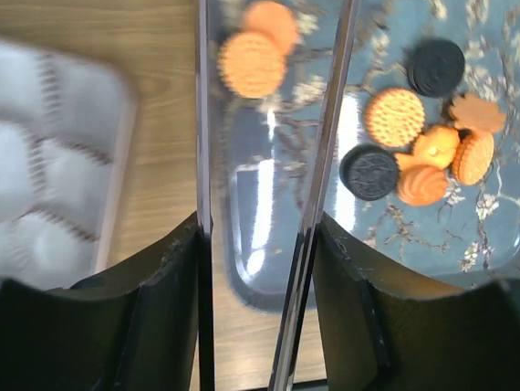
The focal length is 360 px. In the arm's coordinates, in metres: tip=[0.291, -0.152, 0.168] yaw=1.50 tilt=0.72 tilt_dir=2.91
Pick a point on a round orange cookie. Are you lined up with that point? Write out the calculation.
Round orange cookie: at (251, 62)
Spot straight below the gripper: (236, 164)
Gap right in the image ≈ 0.011 m
Gap up in the image ≈ 0.078 m
Image right, in the arm's axes = (cos(yaw), sin(yaw)) = (cos(1.50), sin(1.50)) = (0.071, 0.997)
Image up, in the arm's axes = (-sin(yaw), cos(yaw)) = (-0.997, 0.071)
Move = gap right · image right + gap up · image up = 0.011 · (0.071, 0.997) + 0.078 · (-0.997, 0.071) = (-0.077, 0.017) m
Goal = tip + move = (0.291, -0.152) + (-0.077, 0.017) = (0.214, -0.135) m
Length of the move = √((-0.077)² + 0.017²) = 0.079 m
Lined up (within 0.02 m)? 0.079 ≥ 0.02, so no
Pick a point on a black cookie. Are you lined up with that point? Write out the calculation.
Black cookie: at (368, 169)
Spot straight below the gripper: (236, 164)
Gap right in the image ≈ 0.108 m
Gap up in the image ≈ -0.005 m
Image right, in the arm's axes = (cos(yaw), sin(yaw)) = (cos(1.50), sin(1.50)) = (0.071, 0.997)
Image up, in the arm's axes = (-sin(yaw), cos(yaw)) = (-0.997, 0.071)
Move = gap right · image right + gap up · image up = 0.108 · (0.071, 0.997) + (-0.005) · (-0.997, 0.071) = (0.013, 0.107) m
Goal = tip + move = (0.291, -0.152) + (0.013, 0.107) = (0.304, -0.045) m
Length of the move = √(0.013² + 0.107²) = 0.108 m
Lined up (within 0.02 m)? 0.108 ≥ 0.02, so no
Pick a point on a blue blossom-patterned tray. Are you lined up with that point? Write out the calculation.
Blue blossom-patterned tray: at (485, 2)
Spot straight below the gripper: (236, 164)
Gap right in the image ≈ 0.206 m
Gap up in the image ≈ 0.130 m
Image right, in the arm's axes = (cos(yaw), sin(yaw)) = (cos(1.50), sin(1.50)) = (0.071, 0.997)
Image up, in the arm's axes = (-sin(yaw), cos(yaw)) = (-0.997, 0.071)
Move = gap right · image right + gap up · image up = 0.206 · (0.071, 0.997) + 0.130 · (-0.997, 0.071) = (-0.115, 0.215) m
Goal = tip + move = (0.291, -0.152) + (-0.115, 0.215) = (0.176, 0.063) m
Length of the move = √((-0.115)² + 0.215²) = 0.244 m
Lined up (within 0.02 m)? 0.244 ≥ 0.02, so no
